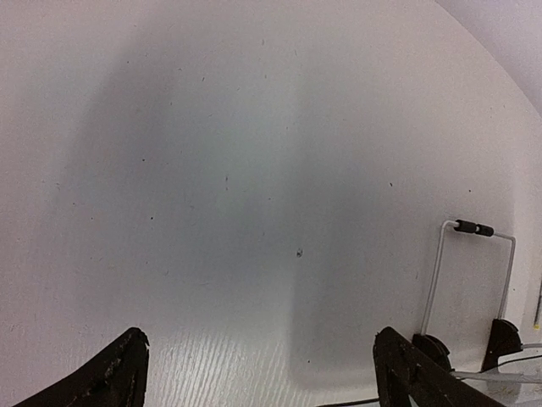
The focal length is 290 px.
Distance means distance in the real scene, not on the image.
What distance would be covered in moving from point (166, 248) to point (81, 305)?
6.0cm

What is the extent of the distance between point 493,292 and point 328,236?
24.6 centimetres

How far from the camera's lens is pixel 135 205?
14.7 centimetres

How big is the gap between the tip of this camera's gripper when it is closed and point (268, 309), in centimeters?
7.1

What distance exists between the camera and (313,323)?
0.171 meters

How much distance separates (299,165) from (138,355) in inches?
5.53

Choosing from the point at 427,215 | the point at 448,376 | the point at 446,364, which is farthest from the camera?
the point at 427,215

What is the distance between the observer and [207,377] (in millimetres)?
146

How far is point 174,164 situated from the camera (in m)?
0.157

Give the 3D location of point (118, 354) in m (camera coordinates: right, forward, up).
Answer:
(-0.044, 0.072, -0.048)

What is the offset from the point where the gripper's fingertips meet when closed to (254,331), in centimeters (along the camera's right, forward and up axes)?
(-0.6, 6.5, -2.7)

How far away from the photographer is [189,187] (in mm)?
158

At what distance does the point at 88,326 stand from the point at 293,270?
4.96 inches

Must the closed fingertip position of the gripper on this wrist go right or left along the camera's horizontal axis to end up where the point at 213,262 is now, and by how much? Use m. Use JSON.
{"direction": "left", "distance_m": 0.028}

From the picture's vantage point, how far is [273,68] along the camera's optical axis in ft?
0.612

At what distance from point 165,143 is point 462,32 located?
43.5cm

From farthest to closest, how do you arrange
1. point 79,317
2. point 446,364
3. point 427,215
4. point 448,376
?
1. point 427,215
2. point 446,364
3. point 79,317
4. point 448,376

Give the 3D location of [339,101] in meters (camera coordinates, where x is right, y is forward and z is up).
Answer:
(0.056, 0.200, 0.072)

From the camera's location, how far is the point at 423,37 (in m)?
0.259

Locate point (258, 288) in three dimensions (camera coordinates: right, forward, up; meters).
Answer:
(-0.003, 0.163, -0.053)

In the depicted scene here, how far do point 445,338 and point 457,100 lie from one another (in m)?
0.251

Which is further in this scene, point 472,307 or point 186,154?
point 472,307

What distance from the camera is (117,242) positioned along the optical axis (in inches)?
5.57

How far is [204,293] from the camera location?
0.502 ft

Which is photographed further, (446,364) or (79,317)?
(446,364)

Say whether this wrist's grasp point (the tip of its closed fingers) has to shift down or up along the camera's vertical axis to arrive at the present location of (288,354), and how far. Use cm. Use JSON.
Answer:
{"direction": "down", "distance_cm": 4.6}
